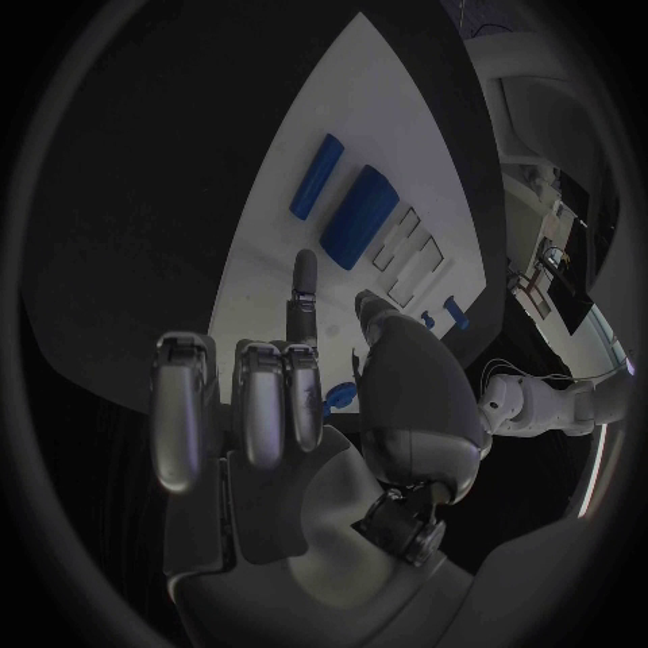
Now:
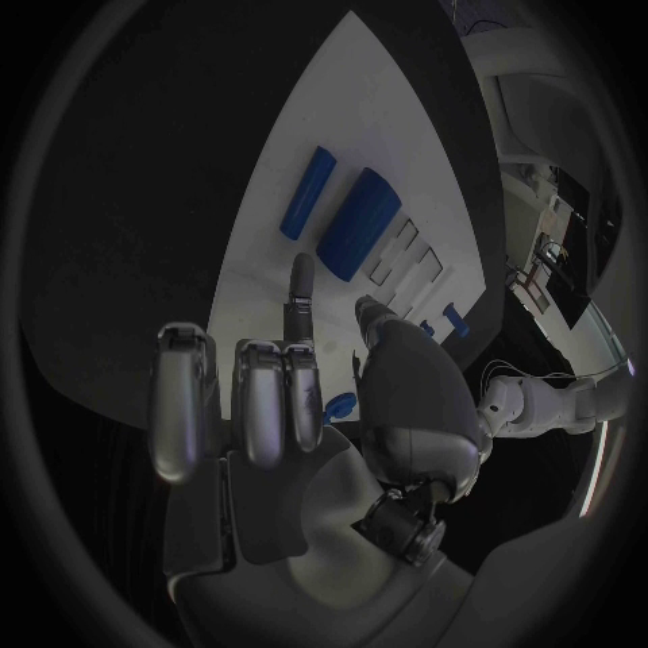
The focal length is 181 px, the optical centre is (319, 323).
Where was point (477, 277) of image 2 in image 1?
[478, 273]
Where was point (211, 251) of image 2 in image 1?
[221, 230]
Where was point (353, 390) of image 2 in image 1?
[353, 382]
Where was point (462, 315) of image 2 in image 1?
[463, 309]
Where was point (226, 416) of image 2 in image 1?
[226, 402]
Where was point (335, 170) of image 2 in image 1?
[343, 157]
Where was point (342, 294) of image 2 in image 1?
[345, 281]
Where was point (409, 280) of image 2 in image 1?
[411, 267]
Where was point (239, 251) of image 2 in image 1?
[249, 231]
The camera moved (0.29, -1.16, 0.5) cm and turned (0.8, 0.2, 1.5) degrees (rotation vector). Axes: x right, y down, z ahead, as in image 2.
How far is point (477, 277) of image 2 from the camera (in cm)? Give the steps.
Same point in image 1: (478, 273)
Lens distortion: too large to triangulate
Depth by eye ≈ 23.0 cm
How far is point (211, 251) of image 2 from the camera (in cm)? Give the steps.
Same point in image 1: (221, 230)
Lens distortion: too large to triangulate
Depth by eye ≈ 12.0 cm
